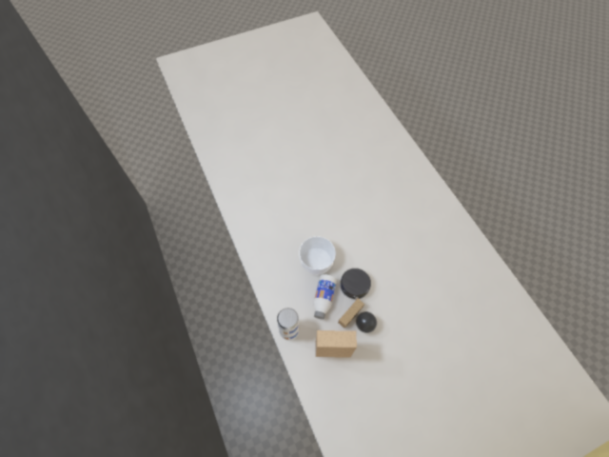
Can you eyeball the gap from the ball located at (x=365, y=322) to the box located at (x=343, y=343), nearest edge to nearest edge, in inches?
1.4
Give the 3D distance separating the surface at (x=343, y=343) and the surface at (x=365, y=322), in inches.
5.0
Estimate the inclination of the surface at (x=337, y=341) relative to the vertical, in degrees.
90
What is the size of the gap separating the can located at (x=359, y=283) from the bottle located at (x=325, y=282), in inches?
0.4
